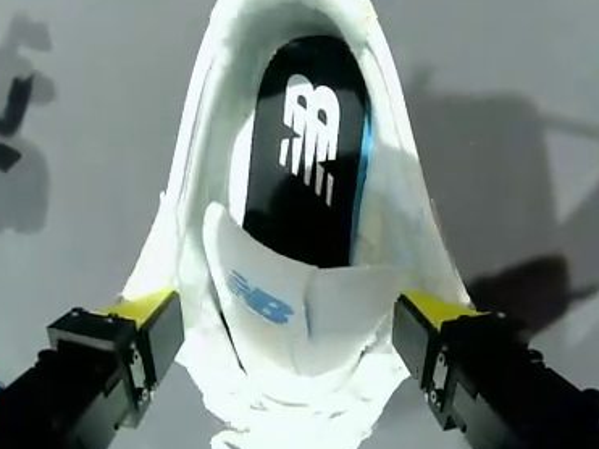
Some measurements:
How far from the camera would you say the spot at (50,10) is, in centimetres?
18.6 centimeters

the depth at the spot at (180,436), in centimetres?
24.2 centimeters

If I'm looking through this camera, how far away is the spot at (57,102), in centimetres?
19.9 centimeters

